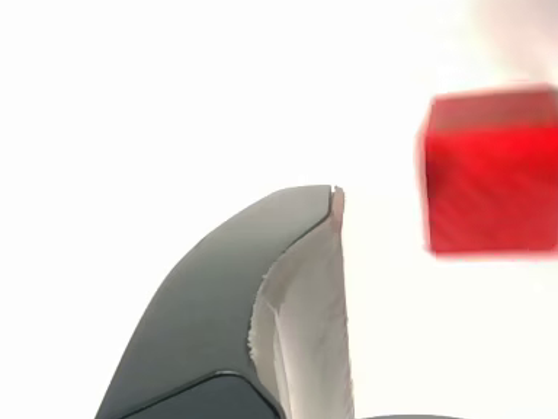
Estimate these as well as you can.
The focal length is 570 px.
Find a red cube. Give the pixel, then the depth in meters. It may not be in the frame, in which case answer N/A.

(x=497, y=172), 0.156 m

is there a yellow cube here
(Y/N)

N.

